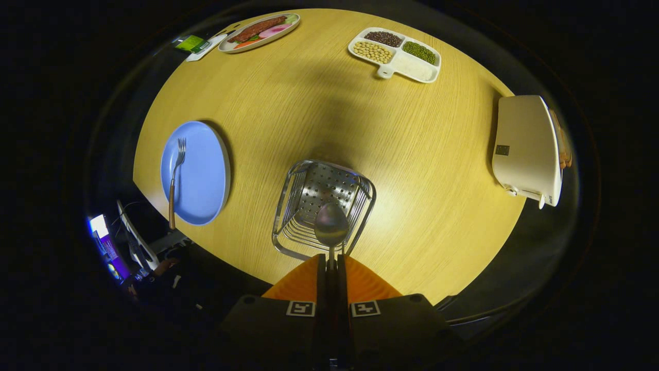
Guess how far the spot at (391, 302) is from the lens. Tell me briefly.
Approximately 6.3 centimeters.

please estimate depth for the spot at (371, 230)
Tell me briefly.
It's about 25.3 centimeters away.

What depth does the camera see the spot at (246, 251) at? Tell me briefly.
It's about 28.0 centimeters away.

